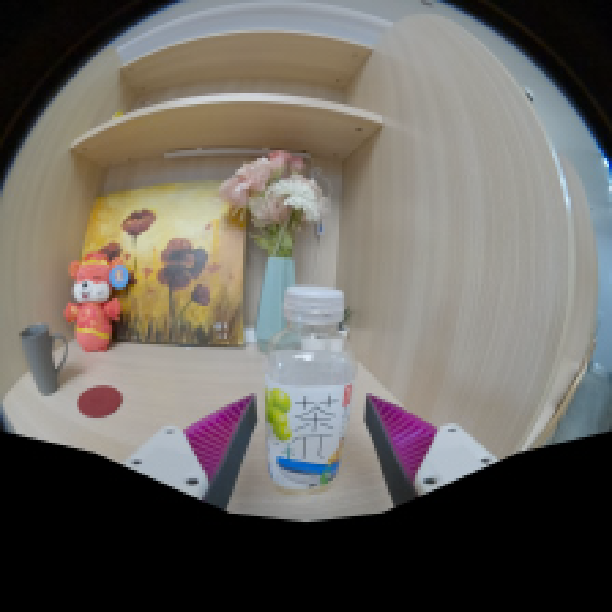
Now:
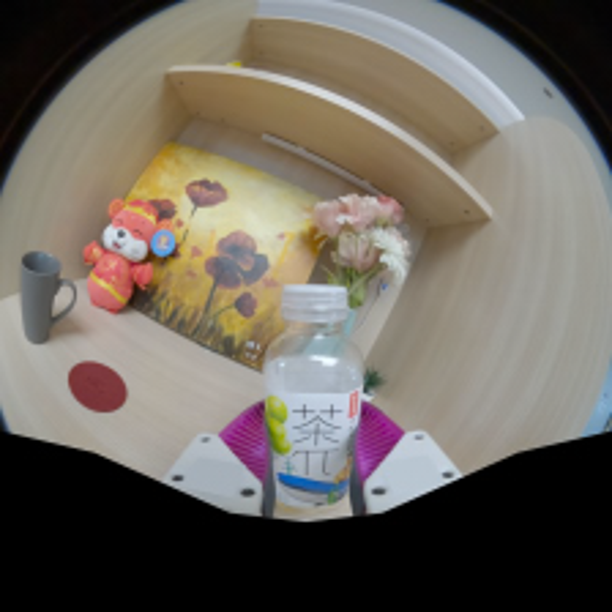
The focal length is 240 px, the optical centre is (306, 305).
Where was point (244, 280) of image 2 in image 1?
[192, 275]
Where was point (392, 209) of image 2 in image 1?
[282, 159]
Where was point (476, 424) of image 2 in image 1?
[435, 313]
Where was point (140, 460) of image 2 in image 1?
[134, 439]
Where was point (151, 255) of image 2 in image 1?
[114, 290]
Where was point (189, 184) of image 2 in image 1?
[123, 222]
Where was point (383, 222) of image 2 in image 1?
[281, 174]
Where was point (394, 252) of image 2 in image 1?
[298, 193]
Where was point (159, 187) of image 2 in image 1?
[102, 235]
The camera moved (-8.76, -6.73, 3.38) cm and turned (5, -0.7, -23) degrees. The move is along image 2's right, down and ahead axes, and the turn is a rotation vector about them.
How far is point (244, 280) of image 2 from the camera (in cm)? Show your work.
Same point in image 1: (192, 275)
Lens distortion: too large to triangulate
Depth by eye ≈ 46.8 cm
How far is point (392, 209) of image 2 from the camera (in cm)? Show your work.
Same point in image 1: (282, 159)
Lens distortion: too large to triangulate
Depth by eye ≈ 37.8 cm
